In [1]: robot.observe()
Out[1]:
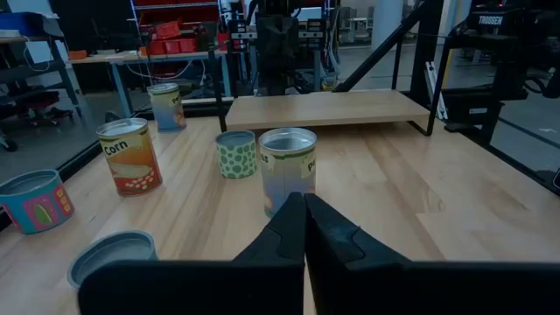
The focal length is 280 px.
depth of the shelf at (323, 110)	59.5 centimeters
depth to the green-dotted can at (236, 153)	44.0 centimeters
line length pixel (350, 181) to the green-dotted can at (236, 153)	18.1 centimeters
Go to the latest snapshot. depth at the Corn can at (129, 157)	40.2 centimeters
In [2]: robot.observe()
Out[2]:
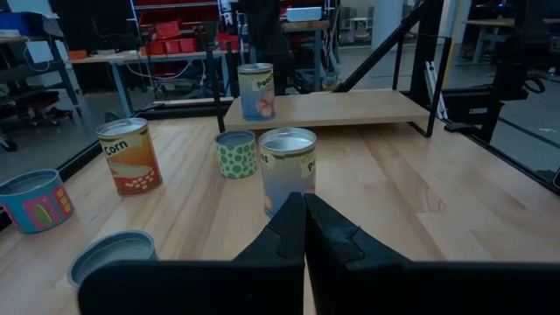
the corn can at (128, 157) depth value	40.1 centimeters
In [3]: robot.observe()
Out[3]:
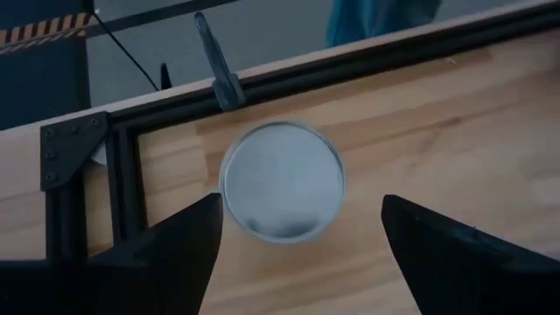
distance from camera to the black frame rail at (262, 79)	26.5 centimeters
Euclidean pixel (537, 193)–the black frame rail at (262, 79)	26.1 centimeters
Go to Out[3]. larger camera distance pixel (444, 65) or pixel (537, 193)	pixel (444, 65)
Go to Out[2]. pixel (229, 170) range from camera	45.3 centimeters
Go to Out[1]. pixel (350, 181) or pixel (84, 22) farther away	pixel (84, 22)
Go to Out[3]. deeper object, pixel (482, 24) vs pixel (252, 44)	pixel (252, 44)
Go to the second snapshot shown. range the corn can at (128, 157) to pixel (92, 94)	581.2 centimeters
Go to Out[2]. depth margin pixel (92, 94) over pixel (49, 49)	157.8 centimeters
